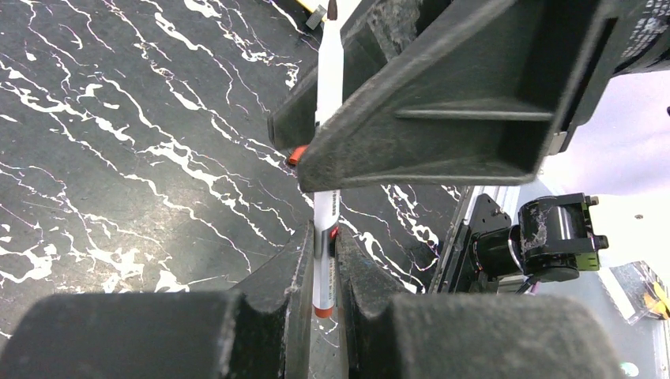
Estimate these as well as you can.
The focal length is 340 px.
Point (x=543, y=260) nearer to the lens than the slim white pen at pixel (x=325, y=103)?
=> Nope
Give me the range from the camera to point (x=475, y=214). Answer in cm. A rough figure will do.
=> Roughly 49 cm
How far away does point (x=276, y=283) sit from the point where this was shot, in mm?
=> Roughly 86 mm
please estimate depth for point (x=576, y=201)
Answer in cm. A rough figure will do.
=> Roughly 36 cm
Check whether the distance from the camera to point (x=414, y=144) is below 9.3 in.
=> Yep
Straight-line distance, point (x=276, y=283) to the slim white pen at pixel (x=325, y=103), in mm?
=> Roughly 64 mm
